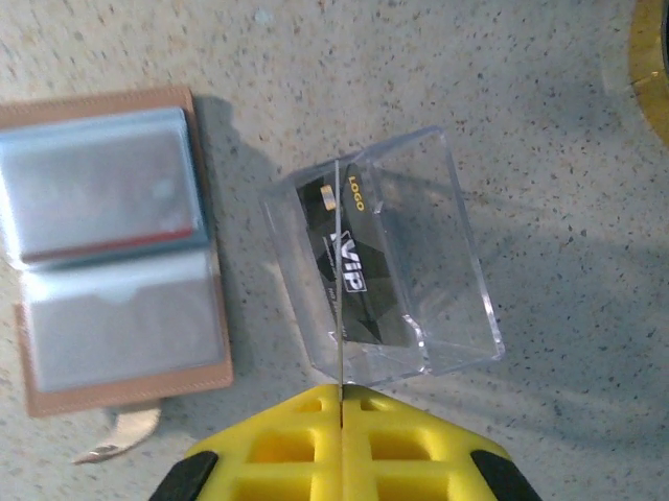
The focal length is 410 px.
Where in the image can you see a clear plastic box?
(418, 261)

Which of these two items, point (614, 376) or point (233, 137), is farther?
point (614, 376)

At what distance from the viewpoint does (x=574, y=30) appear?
0.23 meters

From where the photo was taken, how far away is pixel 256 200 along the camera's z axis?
0.730 ft

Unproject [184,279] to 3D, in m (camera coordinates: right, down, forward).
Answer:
(-0.078, 0.013, 0.210)

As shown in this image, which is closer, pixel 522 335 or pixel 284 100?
pixel 284 100

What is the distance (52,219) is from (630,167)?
1.045 feet

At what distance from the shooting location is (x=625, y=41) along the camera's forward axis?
0.23 metres

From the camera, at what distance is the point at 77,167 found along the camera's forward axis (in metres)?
0.20

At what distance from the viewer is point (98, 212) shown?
20.2 cm

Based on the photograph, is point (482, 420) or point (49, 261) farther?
point (482, 420)

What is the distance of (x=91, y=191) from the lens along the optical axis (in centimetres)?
20.0

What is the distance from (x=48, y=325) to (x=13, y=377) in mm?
41

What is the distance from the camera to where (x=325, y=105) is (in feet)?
0.73

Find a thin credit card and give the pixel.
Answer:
(339, 270)

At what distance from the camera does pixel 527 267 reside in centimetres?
23.9

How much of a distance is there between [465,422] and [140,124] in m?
0.24

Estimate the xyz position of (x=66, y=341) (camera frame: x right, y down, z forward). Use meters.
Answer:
(-0.137, 0.044, 0.206)

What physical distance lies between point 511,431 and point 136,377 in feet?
0.71
